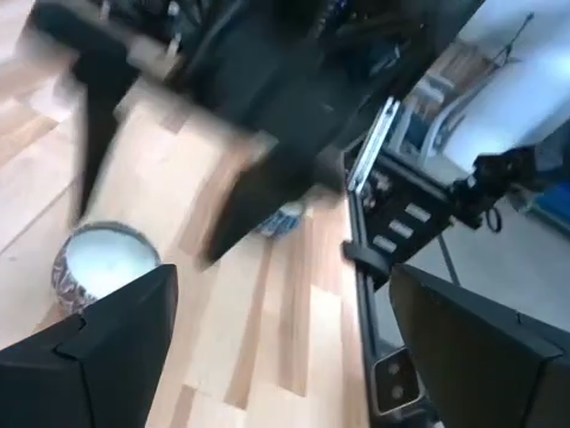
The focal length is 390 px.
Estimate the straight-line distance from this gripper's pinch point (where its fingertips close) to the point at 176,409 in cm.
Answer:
15.1

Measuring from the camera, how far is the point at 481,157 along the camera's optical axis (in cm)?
65.9

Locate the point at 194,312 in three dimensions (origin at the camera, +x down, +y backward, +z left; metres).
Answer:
(0.068, -0.262, 0.063)

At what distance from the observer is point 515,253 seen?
298.4 centimetres

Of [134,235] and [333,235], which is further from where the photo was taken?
[333,235]

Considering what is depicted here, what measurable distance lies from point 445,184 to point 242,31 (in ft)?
1.972

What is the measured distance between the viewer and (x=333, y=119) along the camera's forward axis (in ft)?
0.603

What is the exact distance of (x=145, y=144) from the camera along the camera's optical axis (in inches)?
13.96

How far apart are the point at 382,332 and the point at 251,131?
261 millimetres

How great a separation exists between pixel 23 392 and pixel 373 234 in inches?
26.34

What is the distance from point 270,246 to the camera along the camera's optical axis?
13.91 inches

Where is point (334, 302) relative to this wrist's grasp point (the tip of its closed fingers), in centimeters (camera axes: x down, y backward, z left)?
(5.9, -24.0, -4.3)

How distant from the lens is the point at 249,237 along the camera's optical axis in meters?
0.347

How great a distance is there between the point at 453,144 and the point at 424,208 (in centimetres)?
284.6

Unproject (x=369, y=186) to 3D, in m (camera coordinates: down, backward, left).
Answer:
(-0.045, -0.641, -0.137)

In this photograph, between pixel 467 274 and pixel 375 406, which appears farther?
pixel 467 274

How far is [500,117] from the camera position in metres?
3.040

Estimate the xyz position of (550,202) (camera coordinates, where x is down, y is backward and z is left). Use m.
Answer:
(-0.099, -3.566, -2.322)

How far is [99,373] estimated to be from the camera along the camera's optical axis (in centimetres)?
6.1

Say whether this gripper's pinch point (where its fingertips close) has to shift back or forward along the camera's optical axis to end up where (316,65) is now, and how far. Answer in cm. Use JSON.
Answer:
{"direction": "forward", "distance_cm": 6.3}

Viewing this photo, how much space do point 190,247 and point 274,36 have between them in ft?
0.600

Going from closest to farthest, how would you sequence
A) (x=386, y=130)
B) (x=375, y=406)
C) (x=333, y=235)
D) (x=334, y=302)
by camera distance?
1. (x=375, y=406)
2. (x=334, y=302)
3. (x=333, y=235)
4. (x=386, y=130)

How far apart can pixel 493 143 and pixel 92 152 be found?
3445 millimetres

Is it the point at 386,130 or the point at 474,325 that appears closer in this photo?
the point at 474,325

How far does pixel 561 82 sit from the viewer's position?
2.849 metres

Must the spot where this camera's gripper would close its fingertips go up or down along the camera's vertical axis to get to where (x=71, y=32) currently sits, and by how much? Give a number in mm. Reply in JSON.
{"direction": "up", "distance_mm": 101}

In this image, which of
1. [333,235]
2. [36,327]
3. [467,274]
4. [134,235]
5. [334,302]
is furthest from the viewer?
[467,274]
